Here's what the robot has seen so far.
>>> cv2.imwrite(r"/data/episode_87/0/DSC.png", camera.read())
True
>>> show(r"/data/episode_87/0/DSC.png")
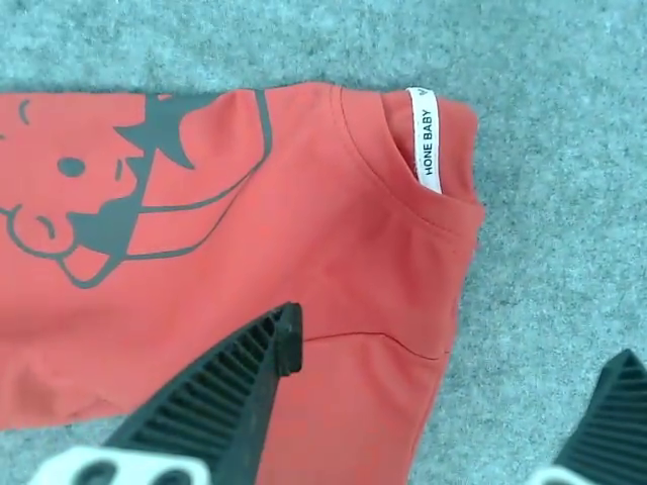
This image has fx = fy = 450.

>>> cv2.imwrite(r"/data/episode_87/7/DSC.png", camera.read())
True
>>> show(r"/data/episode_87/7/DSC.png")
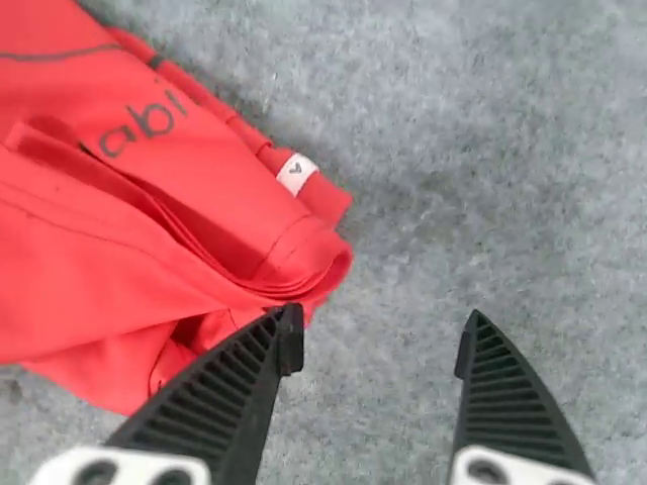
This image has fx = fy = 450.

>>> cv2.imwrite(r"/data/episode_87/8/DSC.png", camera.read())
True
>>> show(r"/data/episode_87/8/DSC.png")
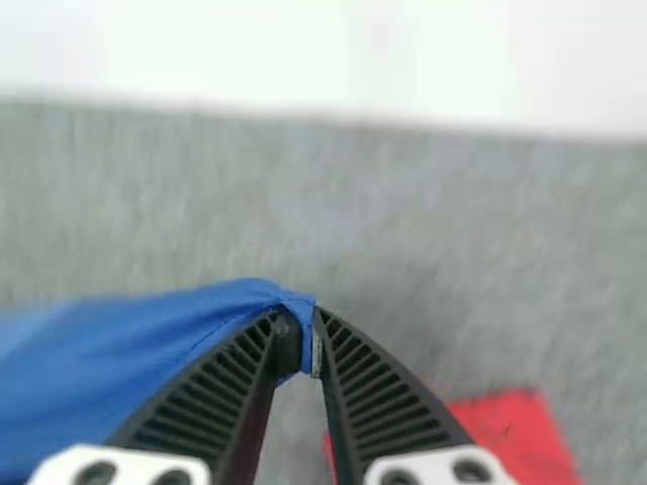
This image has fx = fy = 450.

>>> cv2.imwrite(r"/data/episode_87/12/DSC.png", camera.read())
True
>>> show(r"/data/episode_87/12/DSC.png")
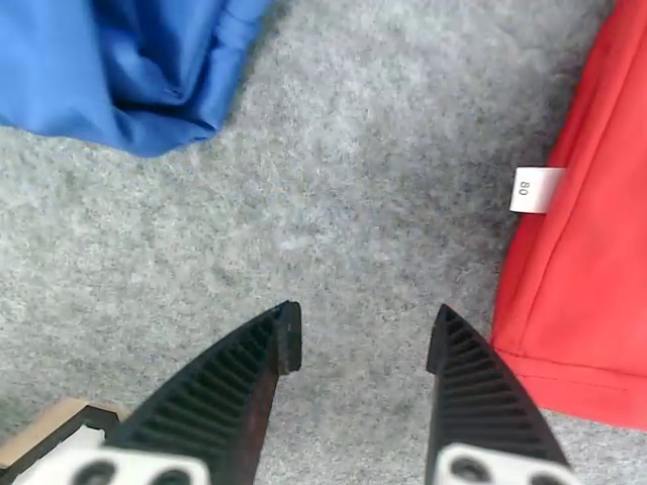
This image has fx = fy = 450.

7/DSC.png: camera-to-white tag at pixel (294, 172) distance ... 175 millimeters
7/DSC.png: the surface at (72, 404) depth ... 190 millimeters
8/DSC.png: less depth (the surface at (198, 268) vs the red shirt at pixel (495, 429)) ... The red shirt at pixel (495, 429)
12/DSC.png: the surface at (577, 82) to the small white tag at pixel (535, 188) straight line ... 42 millimeters
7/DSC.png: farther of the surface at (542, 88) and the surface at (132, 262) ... The surface at (542, 88)
